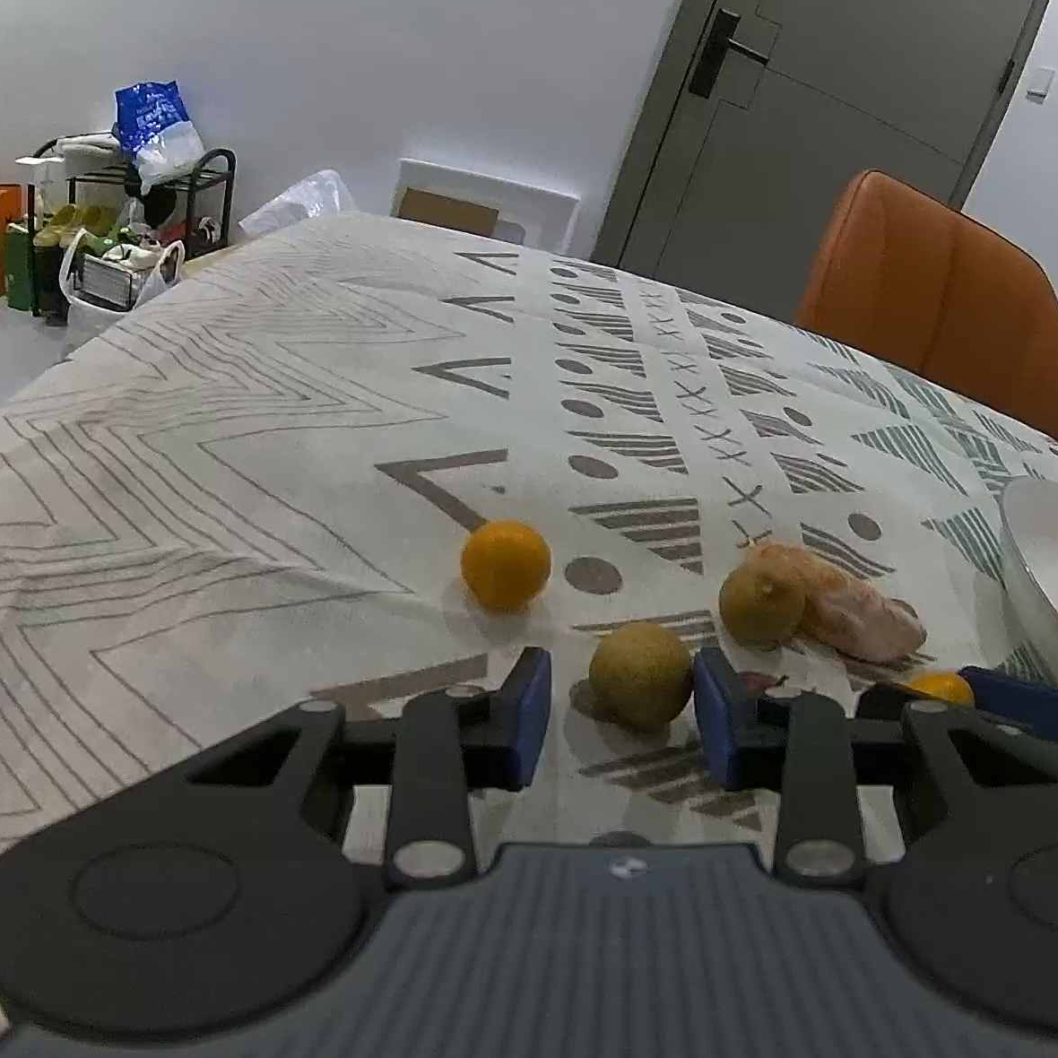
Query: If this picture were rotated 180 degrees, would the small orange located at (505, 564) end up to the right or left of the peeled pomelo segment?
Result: right
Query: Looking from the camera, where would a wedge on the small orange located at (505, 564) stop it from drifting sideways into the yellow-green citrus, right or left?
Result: right
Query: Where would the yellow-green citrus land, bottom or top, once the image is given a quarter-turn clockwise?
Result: bottom
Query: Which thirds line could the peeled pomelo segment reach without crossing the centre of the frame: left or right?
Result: right
